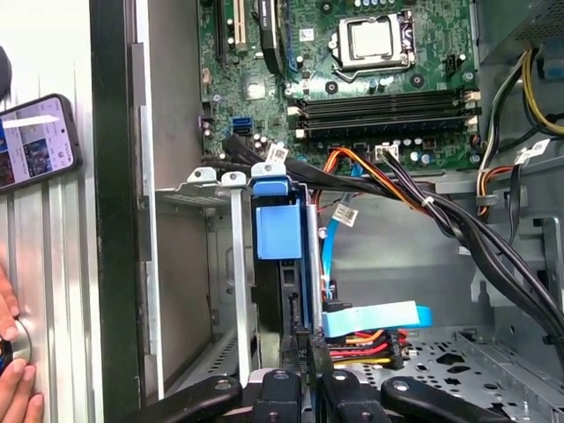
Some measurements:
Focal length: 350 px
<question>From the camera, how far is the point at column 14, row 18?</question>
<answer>Approximately 14.3 inches.</answer>
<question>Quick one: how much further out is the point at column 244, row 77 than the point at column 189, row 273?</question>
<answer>Approximately 1.8 inches.</answer>
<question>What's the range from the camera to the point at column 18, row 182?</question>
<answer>Approximately 13.6 inches.</answer>
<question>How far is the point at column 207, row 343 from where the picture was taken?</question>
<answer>Approximately 11.7 inches.</answer>
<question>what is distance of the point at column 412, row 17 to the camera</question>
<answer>Approximately 12.1 inches.</answer>
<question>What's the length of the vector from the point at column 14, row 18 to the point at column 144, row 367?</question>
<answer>Approximately 15.9 inches.</answer>
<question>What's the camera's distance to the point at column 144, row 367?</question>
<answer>Approximately 6.5 inches.</answer>
